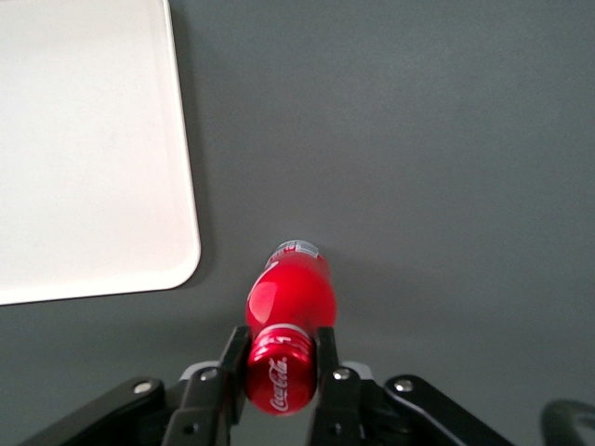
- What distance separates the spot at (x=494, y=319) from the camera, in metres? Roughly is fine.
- Somewhere near 0.31 metres.
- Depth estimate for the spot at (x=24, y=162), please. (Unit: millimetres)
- The depth is 312 millimetres.
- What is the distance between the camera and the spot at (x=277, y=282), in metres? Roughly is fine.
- I'd estimate 0.19 metres.
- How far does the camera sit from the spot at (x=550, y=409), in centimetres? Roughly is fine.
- Maybe 31 centimetres.
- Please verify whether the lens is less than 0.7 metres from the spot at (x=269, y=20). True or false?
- True
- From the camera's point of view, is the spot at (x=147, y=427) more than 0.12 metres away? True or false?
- False
